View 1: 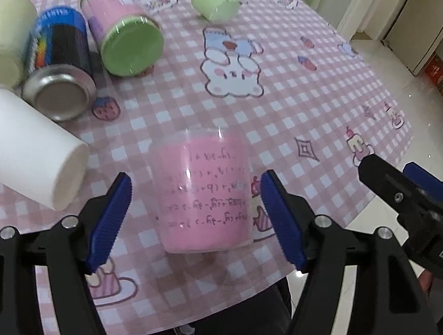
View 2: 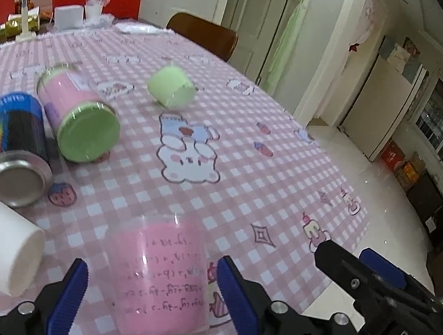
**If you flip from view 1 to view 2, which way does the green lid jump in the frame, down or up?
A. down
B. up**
A. down

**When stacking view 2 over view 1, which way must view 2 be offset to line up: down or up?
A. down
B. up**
B. up

